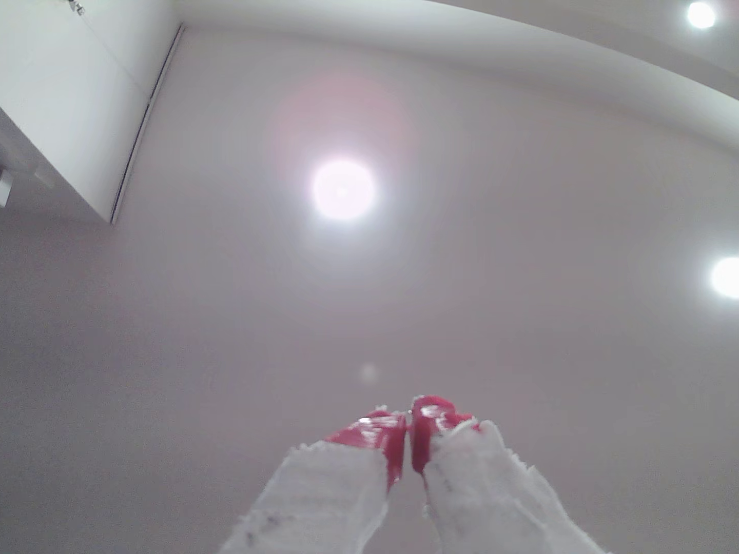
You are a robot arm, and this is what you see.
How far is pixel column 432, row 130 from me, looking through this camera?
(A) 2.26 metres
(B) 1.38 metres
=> B
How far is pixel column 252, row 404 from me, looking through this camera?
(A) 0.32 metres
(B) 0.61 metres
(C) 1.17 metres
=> C
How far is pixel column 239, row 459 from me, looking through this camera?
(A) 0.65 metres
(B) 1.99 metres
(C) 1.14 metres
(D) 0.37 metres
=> C
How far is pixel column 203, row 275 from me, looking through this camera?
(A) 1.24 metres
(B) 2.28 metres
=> A
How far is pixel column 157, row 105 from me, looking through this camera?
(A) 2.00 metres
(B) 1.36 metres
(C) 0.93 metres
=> B
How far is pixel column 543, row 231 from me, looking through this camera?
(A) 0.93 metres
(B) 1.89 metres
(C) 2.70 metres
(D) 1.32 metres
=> D
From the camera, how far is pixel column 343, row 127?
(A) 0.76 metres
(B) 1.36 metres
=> B
